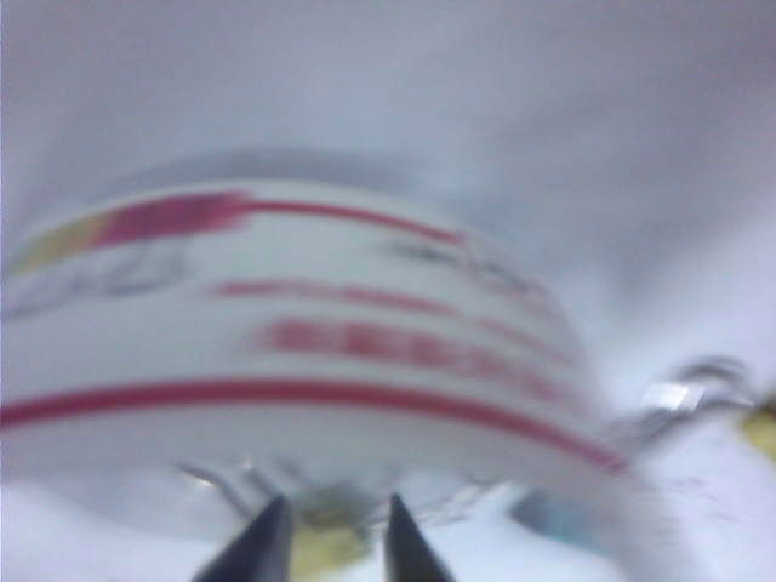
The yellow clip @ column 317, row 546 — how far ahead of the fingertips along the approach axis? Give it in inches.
Approximately 0.4 in
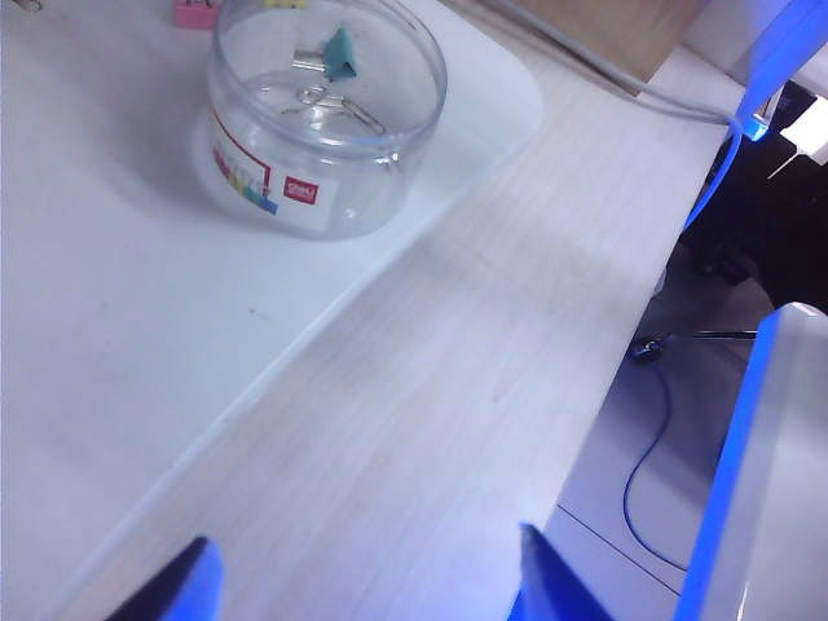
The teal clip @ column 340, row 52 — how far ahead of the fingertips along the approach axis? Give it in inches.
Approximately 11.2 in
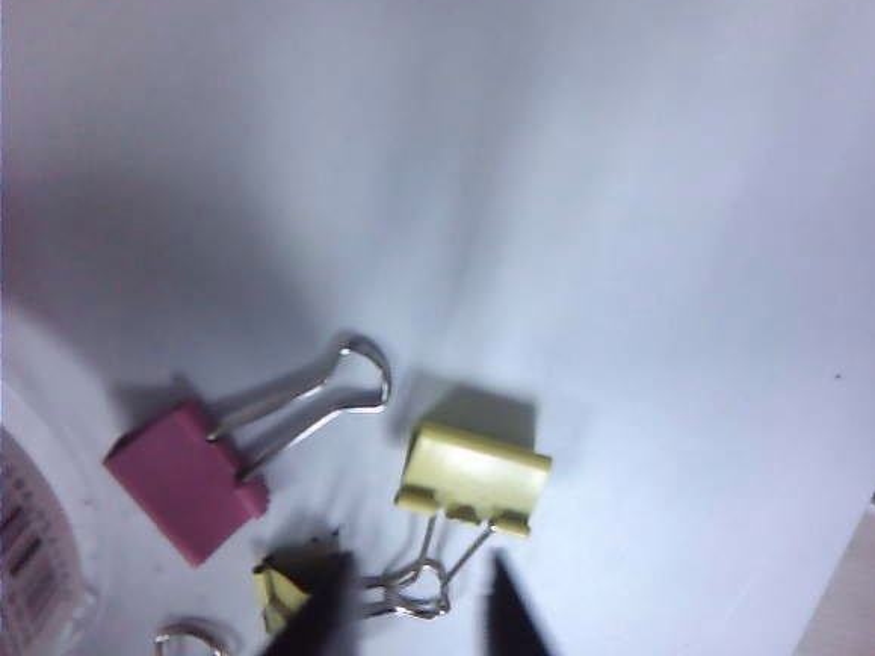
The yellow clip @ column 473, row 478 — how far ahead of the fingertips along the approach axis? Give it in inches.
Approximately 1.1 in
